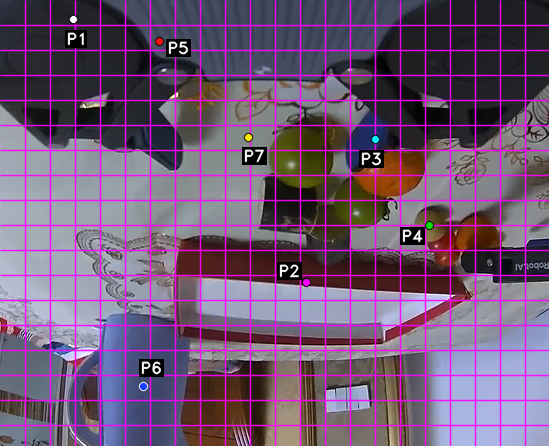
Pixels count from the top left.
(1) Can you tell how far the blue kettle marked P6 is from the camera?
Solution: The distance between the camera and the blue kettle marked P6 comes out to 38.0 centimeters.
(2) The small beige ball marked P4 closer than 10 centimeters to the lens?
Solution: No.
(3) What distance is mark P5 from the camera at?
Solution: Mark P5 is at a depth of 4.8 centimeters.
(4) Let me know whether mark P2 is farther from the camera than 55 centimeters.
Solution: No.
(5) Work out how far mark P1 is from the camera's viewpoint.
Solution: From the viewpoint of this photo, mark P1 is 3.6 centimeters away.
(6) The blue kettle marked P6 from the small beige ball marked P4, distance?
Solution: The Euclidean distance from the blue kettle marked P6 to the small beige ball marked P4 measures 41.9 centimeters.
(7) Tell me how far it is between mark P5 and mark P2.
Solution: The direct distance between mark P5 and mark P2 works out to 23.1 centimeters.
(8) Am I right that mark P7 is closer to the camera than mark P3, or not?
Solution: No.
